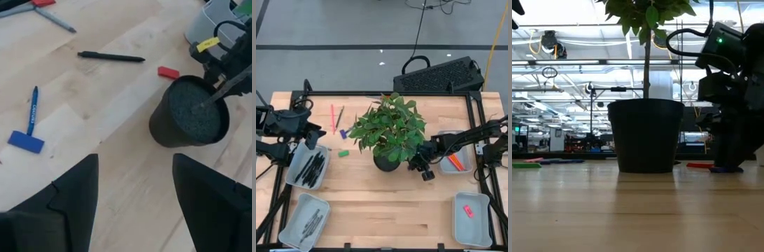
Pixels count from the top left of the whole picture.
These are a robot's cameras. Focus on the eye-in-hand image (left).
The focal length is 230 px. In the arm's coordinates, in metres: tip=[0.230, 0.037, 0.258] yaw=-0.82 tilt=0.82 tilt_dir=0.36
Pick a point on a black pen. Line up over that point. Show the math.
Black pen: pixel (110, 57)
Going straight down, the gripper lands at: (54, 204)
Offset right in the image ≈ 0.083 m
Offset up in the image ≈ 0.282 m
Image right, in the arm's axes = (cos(yaw), sin(yaw)) = (cos(-0.82), sin(-0.82)) = (0.682, -0.731)
Image up, in the arm's axes = (-sin(yaw), cos(yaw)) = (0.731, 0.682)
Move = offset right · image right + offset up · image up = 0.083 · (0.682, -0.731) + 0.282 · (0.731, 0.682) = (0.263, 0.132) m
New position = tip + move = (0.230, 0.037) + (0.263, 0.132) = (0.493, 0.169) m
Length of the move = √(0.263² + 0.132²) = 0.294 m
Lined up before the move (within 0.02 m)? 0.294 ≥ 0.02, so no
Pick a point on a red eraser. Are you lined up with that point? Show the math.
Red eraser: pixel (168, 72)
Going straight down, the gripper lands at: (54, 204)
Offset right in the image ≈ 0.218 m
Offset up in the image ≈ 0.278 m
Image right, in the arm's axes = (cos(yaw), sin(yaw)) = (cos(-0.82), sin(-0.82)) = (0.682, -0.731)
Image up, in the arm's axes = (-sin(yaw), cos(yaw)) = (0.731, 0.682)
Move = offset right · image right + offset up · image up = 0.218 · (0.682, -0.731) + 0.278 · (0.731, 0.682) = (0.352, 0.030) m
New position = tip + move = (0.230, 0.037) + (0.352, 0.030) = (0.582, 0.067) m
Length of the move = √(0.352² + 0.030²) = 0.353 m
Lined up (within 0.02 m)? 0.353 ≥ 0.02, so no
